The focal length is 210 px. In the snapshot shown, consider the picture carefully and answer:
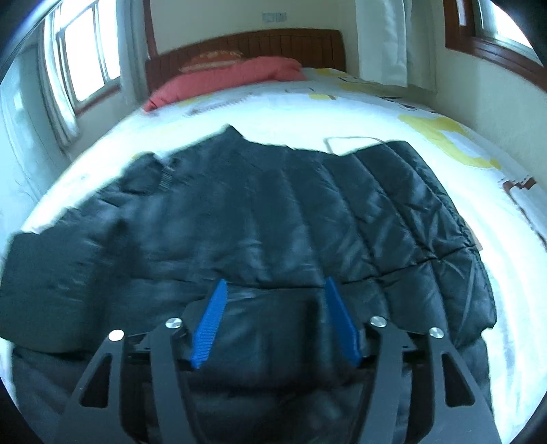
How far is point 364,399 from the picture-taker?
0.134ft

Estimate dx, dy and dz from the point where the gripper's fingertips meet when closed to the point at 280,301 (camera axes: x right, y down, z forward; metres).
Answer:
(0.001, 0.010, 0.002)

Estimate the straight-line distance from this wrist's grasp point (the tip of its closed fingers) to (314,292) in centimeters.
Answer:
2.4

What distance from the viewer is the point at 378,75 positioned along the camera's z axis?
45.2cm

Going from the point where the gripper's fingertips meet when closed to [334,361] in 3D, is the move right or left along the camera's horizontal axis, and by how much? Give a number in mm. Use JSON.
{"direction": "right", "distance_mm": 31}

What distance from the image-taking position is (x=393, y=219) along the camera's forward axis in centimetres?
15.2

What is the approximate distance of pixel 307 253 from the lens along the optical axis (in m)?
0.148

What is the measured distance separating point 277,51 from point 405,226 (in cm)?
154.3

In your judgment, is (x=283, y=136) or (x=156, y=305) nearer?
(x=156, y=305)

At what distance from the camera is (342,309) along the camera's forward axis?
3.28 inches

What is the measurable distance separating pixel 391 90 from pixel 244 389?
0.982 m

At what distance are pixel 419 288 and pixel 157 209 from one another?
0.249m

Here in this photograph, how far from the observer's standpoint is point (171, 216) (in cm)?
19.1

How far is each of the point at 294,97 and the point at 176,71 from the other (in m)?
1.182

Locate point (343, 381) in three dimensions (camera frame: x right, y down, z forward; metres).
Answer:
(0.037, 0.084, 0.091)

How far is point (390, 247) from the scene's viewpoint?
0.139m

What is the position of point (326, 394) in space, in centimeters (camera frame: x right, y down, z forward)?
(2.7, 9.0, 8.7)

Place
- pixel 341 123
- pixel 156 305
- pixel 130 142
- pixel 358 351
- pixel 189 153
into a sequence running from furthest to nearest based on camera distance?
pixel 130 142 > pixel 341 123 > pixel 189 153 > pixel 156 305 > pixel 358 351

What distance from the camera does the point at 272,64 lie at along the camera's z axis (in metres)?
0.854

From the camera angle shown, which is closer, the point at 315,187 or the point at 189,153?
the point at 315,187

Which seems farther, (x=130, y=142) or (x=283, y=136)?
(x=130, y=142)

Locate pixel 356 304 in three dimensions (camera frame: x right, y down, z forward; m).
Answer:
(0.035, 0.033, 0.084)

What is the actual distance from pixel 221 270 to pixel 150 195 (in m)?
0.154

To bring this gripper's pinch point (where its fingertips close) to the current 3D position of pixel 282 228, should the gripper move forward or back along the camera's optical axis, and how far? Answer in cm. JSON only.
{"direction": "forward", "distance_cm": 3.5}

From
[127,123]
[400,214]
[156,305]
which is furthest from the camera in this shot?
[127,123]

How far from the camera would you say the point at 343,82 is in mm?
796

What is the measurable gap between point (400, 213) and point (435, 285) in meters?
0.069
